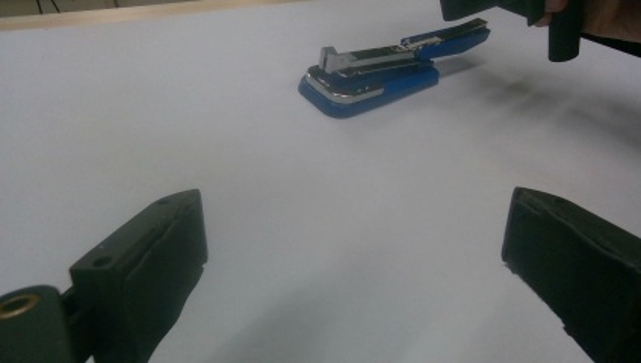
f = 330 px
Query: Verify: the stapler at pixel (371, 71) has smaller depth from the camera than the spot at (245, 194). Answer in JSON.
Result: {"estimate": false}
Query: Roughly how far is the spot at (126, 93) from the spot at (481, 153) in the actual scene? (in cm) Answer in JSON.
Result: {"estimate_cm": 26.7}
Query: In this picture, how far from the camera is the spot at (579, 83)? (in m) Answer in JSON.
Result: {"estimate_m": 0.356}
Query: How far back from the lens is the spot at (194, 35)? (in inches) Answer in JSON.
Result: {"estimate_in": 12.7}
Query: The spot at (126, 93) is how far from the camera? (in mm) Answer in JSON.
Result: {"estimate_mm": 241}
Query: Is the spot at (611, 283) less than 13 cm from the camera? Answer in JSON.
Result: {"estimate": true}
